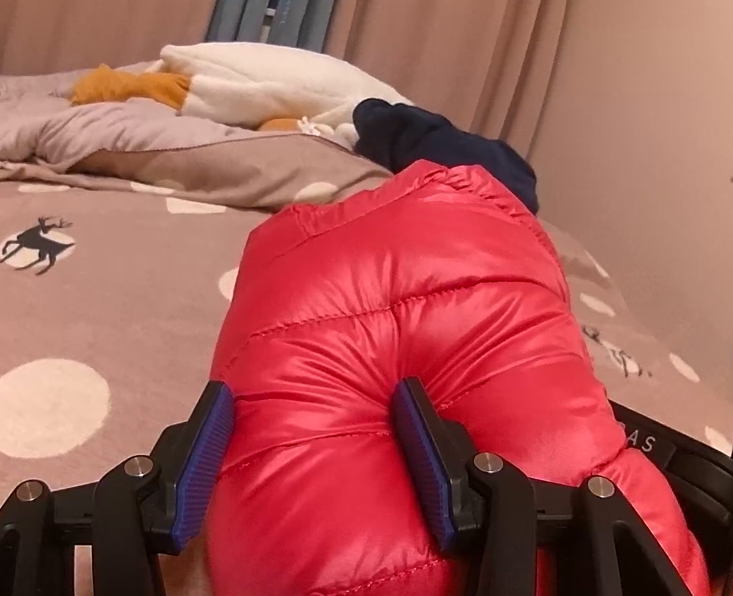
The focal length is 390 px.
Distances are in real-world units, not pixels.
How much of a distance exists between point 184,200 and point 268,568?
36.9cm

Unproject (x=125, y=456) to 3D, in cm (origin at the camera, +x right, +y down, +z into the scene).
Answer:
(-9.2, 6.3, 12.4)

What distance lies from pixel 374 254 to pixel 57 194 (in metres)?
0.349

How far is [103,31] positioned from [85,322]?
1141 millimetres

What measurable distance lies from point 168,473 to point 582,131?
1.301 metres

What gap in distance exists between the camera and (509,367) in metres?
0.111

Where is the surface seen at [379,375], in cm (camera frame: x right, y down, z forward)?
(0.4, 2.2, 11.3)

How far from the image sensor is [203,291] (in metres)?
0.241

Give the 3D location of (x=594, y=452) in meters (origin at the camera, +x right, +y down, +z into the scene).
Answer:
(0.062, 0.041, 0.088)

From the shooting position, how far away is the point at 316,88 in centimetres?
54.4

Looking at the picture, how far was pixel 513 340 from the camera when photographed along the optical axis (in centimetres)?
11.5

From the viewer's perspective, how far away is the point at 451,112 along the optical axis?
113.1cm

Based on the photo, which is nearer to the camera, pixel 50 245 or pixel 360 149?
pixel 50 245

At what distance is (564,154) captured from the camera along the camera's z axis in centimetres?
108.5

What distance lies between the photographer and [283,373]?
4.27 inches

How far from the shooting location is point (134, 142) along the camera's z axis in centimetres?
34.6

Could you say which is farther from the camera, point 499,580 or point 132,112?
point 132,112

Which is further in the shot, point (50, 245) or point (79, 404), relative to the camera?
point (50, 245)

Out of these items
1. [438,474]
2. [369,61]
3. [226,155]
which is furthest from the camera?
[369,61]

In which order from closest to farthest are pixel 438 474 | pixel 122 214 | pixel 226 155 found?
1. pixel 438 474
2. pixel 122 214
3. pixel 226 155

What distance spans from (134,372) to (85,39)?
1202 mm

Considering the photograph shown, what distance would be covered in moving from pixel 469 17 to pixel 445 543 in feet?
4.360

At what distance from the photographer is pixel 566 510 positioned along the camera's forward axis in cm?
7.0
